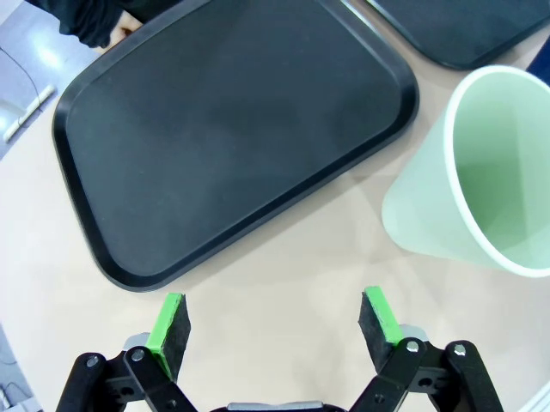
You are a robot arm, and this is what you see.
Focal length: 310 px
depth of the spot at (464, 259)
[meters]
Approx. 0.129 meters.
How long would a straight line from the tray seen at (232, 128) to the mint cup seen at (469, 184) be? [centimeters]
Approx. 20.3 centimeters.
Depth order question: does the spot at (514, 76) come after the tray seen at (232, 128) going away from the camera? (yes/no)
No.
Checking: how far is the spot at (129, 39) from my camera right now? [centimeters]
Approx. 29.1 centimeters.
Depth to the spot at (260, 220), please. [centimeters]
Approx. 24.8 centimeters.
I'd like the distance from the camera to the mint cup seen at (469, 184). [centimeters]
Approx. 19.9 centimeters.
